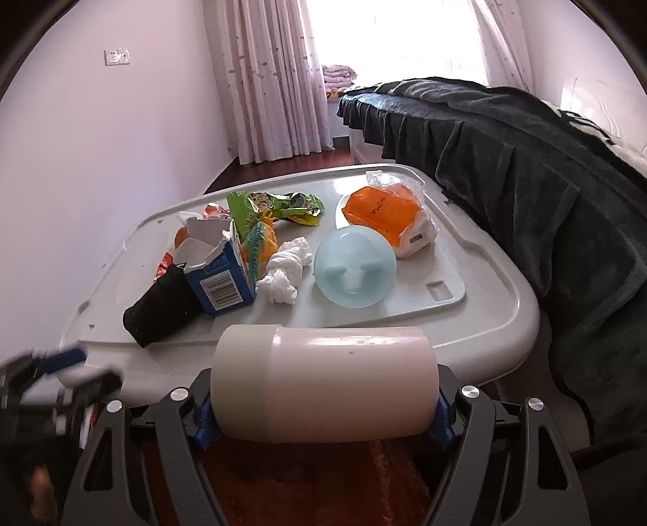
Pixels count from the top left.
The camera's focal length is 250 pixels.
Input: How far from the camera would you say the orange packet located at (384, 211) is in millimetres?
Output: 265
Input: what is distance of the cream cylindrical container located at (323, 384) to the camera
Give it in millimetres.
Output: 72
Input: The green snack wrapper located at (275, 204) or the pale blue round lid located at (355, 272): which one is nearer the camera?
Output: pale blue round lid
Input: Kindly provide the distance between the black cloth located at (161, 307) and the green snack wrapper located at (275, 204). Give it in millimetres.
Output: 196
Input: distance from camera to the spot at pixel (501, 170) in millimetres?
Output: 233
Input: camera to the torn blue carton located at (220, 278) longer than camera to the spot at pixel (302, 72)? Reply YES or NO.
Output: NO
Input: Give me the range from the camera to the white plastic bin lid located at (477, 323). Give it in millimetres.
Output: 182
